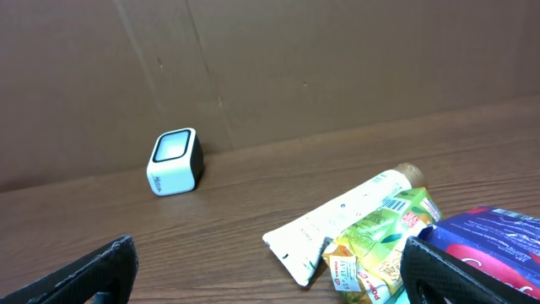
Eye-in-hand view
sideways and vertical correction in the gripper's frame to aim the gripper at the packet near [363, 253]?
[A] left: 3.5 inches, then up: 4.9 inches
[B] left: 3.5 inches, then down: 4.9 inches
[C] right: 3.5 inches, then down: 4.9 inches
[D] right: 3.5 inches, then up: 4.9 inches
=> C
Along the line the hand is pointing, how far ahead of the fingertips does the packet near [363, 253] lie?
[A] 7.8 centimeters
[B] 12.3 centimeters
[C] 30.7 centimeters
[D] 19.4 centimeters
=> B
